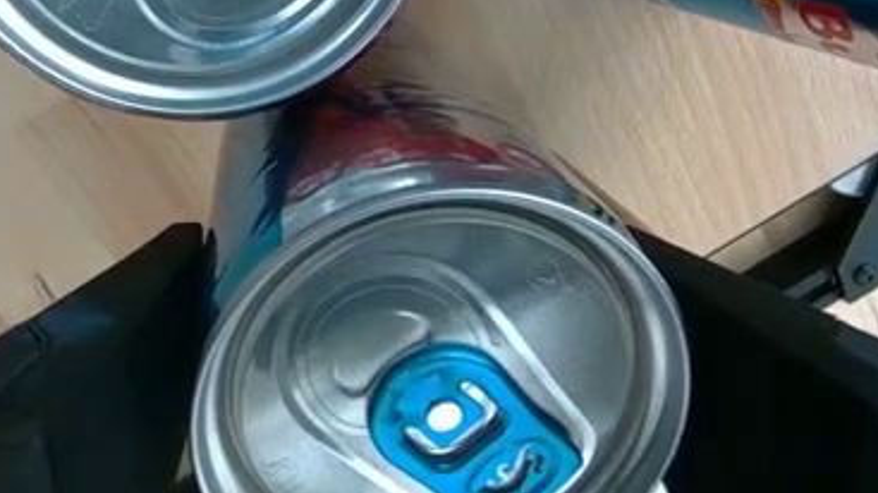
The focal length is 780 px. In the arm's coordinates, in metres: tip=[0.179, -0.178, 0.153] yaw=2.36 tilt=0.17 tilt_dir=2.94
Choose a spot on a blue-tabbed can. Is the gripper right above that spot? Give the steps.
Blue-tabbed can: pixel (431, 391)
Going straight down, the gripper lands at: (426, 265)
Offset right in the image ≈ -0.006 m
Offset up in the image ≈ 0.001 m
Image right, in the arm's axes = (cos(yaw), sin(yaw)) = (cos(2.36), sin(2.36)) = (-0.710, 0.704)
Image up, in the arm's axes = (-sin(yaw), cos(yaw)) = (-0.704, -0.710)
Move = offset right × image right + offset up × image up = -0.006 × (-0.710, 0.704) + 0.001 × (-0.704, -0.710) = (0.004, -0.005) m
New position = tip + move = (0.179, -0.178) + (0.004, -0.005) = (0.183, -0.183) m
Distance to move = √(0.004² + (-0.005)²) = 0.006 m
Lined up (within 0.02 m)? 0.006 < 0.02, so yes
